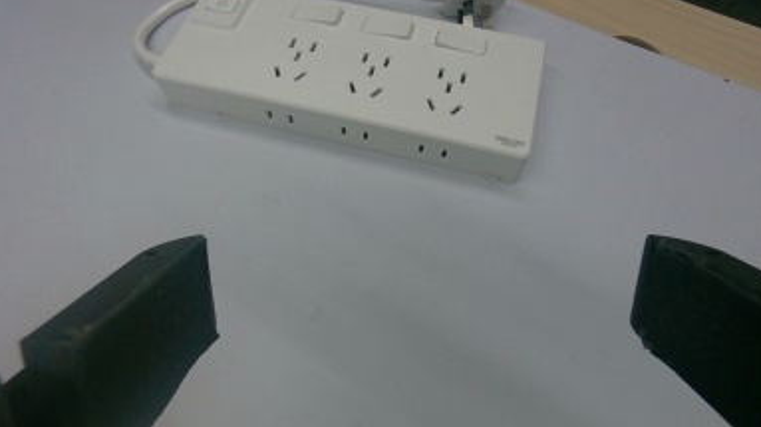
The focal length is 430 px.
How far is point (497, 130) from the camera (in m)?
0.222
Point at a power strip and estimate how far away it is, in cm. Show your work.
Position in the image: (412, 88)
Opposite edges: (178, 32), (534, 114)
Apparent span = √((534 - 178)² + (114 - 32)²) = 365 px
Actual span ≈ 20.9 cm
Distance = focal length × actual span / apparent span = 430 × 20.9 / 365 = 24.6 cm
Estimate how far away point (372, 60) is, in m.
0.243
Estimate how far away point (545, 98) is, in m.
0.261
